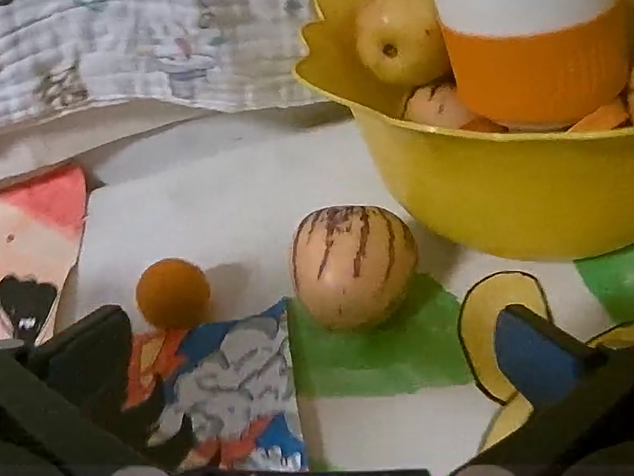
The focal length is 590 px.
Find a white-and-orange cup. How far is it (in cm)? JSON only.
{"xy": [531, 11], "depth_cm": 19.7}
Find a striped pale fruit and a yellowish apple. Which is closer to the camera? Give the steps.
Striped pale fruit: pixel (354, 276), depth ≈ 22.6 cm
Yellowish apple: pixel (397, 31), depth ≈ 26.2 cm
Comparison: 22.6 < 26.2
Closer to the camera: striped pale fruit
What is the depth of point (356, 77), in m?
0.27
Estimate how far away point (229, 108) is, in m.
0.33
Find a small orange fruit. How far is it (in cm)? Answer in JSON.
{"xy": [172, 292], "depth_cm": 26.3}
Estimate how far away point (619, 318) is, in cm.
21.6
